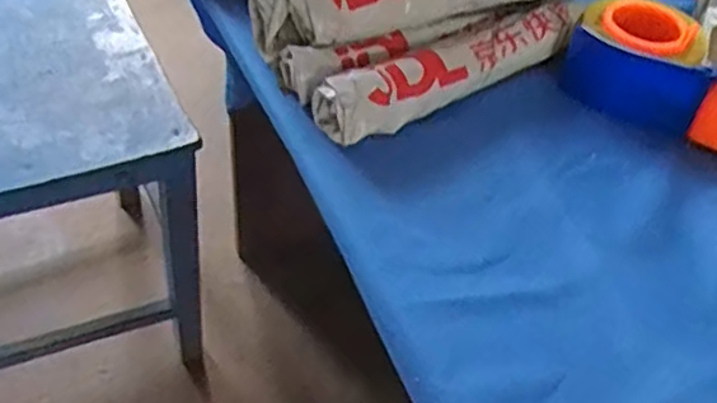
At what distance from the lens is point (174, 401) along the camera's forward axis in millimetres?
1134

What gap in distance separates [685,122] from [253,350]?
0.77m

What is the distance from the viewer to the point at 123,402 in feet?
3.69

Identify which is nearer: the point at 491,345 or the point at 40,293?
the point at 491,345

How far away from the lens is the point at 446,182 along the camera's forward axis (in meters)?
0.57

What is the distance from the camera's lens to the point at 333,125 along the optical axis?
1.915 ft

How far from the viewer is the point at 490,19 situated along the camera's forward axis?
0.66m

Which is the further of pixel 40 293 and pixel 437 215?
pixel 40 293

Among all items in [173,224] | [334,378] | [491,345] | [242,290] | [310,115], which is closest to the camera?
[491,345]

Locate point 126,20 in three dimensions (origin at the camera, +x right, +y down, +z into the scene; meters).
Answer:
(-0.305, -0.237, 1.013)

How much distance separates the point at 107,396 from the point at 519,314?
0.81 meters

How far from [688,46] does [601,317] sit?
0.27m

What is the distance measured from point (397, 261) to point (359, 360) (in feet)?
2.04

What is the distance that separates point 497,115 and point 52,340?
0.71 m

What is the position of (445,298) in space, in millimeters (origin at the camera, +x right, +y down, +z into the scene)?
(56, 63, 500)

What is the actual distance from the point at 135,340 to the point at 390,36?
0.74m

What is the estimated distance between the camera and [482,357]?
0.47 m

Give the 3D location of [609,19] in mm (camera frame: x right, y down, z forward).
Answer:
(214, -155, 652)

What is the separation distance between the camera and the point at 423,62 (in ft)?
1.95

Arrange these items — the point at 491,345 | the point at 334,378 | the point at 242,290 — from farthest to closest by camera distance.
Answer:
the point at 242,290 → the point at 334,378 → the point at 491,345

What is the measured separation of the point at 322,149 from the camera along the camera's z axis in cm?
58.2

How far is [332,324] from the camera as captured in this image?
112.0 cm

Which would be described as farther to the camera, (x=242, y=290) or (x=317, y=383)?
(x=242, y=290)
